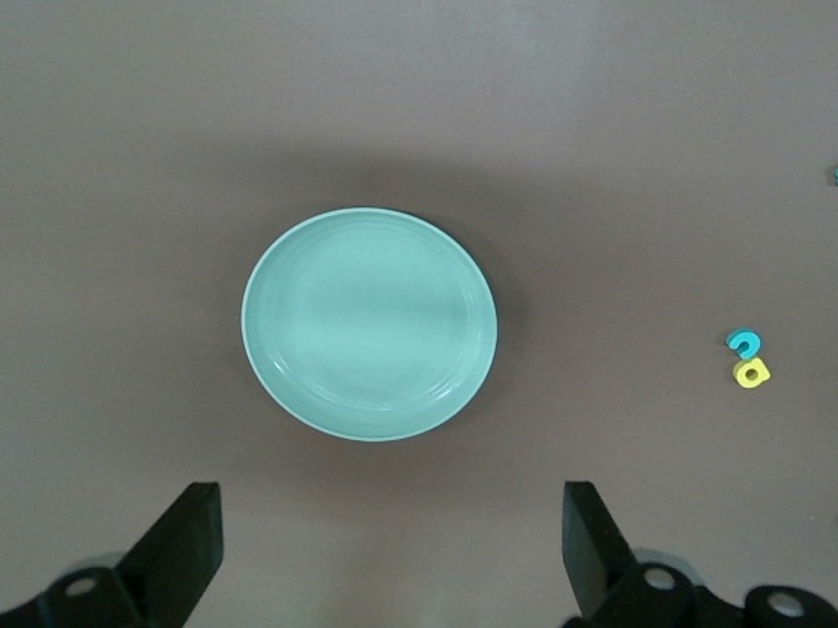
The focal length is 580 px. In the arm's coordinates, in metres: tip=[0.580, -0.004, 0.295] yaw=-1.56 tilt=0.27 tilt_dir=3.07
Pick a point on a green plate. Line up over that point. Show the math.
Green plate: at (368, 319)
Going straight down, the gripper lands at: (424, 225)
Error right in the picture ≈ -0.047 m
Error up in the picture ≈ -0.082 m
Picture right, in the arm's axes = (cos(yaw), sin(yaw)) = (cos(-1.56), sin(-1.56)) = (0.011, -1.000)
Picture up, in the arm's axes = (-sin(yaw), cos(yaw)) = (1.000, 0.011)
Move = error right × picture right + error up × picture up = -0.047 × (0.011, -1.000) + (-0.082) × (1.000, 0.011) = (-0.083, 0.046) m
Goal = tip + move = (0.580, -0.004) + (-0.083, 0.046) = (0.497, 0.042) m
Length of the move = √((-0.083)² + 0.046²) = 0.095 m
Already lined up (within 0.02 m)? 0.095 ≥ 0.02, so no
